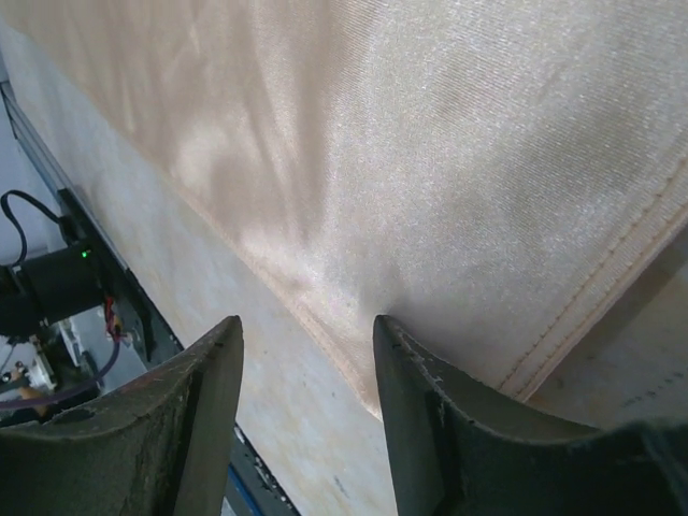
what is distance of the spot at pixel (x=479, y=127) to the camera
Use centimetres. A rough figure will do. ~10 centimetres
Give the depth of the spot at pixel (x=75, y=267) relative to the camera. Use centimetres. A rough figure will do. ~41 centimetres
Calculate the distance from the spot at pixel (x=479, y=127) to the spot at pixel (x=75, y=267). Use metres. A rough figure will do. ~0.41 metres
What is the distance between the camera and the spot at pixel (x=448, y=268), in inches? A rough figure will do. ~5 inches
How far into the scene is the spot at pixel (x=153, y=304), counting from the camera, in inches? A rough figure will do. ~15 inches
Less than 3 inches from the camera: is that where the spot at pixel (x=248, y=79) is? Nope
